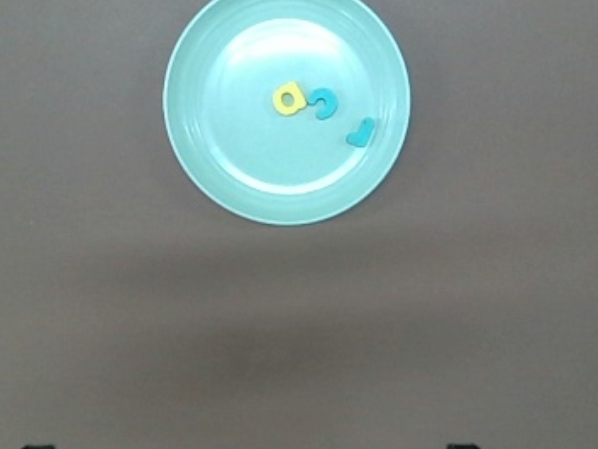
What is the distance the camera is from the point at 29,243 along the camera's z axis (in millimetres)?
567

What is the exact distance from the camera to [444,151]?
56.0cm

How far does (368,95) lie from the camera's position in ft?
1.77

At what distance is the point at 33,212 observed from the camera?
562 mm

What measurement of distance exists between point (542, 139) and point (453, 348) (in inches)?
7.84

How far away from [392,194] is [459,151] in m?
0.07

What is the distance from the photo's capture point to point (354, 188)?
0.55 metres

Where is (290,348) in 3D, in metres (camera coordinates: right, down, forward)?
(-0.008, 0.110, 0.590)

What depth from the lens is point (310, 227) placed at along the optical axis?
1.870 feet

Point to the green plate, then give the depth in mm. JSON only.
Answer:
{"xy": [241, 160], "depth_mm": 550}

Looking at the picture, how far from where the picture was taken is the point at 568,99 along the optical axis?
554mm

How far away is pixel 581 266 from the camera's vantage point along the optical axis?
582 millimetres

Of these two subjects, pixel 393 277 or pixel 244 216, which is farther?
pixel 393 277

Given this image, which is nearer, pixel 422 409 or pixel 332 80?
pixel 332 80

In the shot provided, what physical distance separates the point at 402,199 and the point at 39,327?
1.113 ft

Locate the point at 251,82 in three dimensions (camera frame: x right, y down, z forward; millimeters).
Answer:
(-39, -117, 538)

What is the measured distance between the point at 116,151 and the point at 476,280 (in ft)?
1.09
